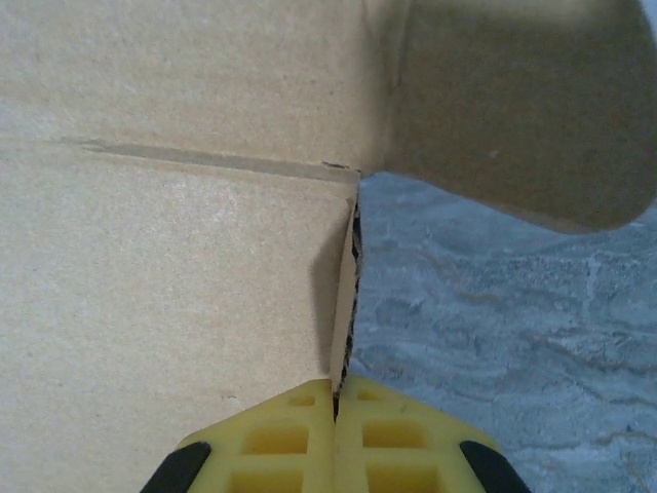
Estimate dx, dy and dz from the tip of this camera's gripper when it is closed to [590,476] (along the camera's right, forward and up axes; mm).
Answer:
(139, 121, -88)

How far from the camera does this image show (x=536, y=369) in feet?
0.82

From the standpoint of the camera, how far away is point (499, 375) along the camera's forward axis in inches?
9.75

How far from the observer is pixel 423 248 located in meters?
0.31

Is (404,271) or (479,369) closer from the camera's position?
(479,369)

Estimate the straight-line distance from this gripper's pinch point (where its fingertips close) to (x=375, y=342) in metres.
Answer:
0.17

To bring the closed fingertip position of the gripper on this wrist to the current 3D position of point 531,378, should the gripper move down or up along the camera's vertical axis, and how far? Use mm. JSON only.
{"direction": "down", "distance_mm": 46}

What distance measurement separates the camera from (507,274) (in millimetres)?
290

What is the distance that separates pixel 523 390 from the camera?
0.793ft

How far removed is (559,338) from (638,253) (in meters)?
0.10

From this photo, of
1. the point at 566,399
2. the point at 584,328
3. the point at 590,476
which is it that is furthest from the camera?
the point at 584,328

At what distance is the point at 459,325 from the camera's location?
26.9cm

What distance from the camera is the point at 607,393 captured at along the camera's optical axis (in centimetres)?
23.9

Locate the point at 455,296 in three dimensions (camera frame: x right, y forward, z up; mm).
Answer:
(88, 282, -35)

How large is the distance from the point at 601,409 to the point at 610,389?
0.048ft

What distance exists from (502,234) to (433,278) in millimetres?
71

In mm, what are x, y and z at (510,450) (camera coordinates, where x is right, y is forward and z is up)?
(101, 223, -114)

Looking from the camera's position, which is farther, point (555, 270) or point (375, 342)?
point (555, 270)

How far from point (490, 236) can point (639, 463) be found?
0.16m

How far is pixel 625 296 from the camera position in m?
0.28

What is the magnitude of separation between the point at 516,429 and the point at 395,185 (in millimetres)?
205

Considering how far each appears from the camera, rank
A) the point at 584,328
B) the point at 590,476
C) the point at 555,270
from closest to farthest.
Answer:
the point at 590,476 → the point at 584,328 → the point at 555,270

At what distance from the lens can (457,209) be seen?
329mm

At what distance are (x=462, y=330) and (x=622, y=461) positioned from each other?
0.350 feet

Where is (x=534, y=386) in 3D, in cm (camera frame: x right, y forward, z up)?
(12.5, 24.3, -8.5)

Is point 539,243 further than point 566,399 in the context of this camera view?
Yes
